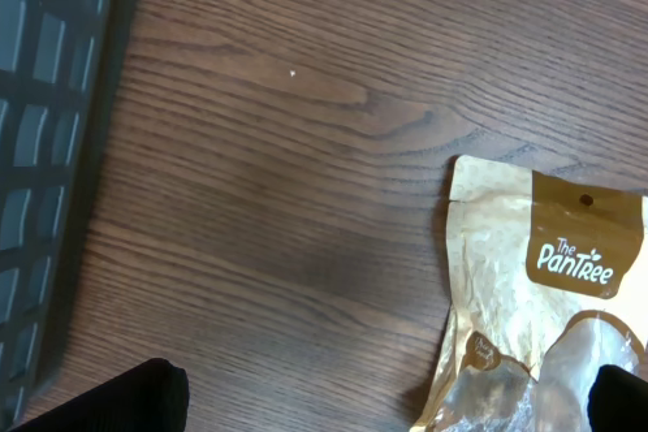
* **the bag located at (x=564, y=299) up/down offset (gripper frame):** Down 61 mm.
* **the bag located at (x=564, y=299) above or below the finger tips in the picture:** Above.
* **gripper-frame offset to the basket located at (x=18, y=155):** Left 148 mm, up 26 mm and forward 97 mm.
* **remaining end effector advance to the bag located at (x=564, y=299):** 121 mm.
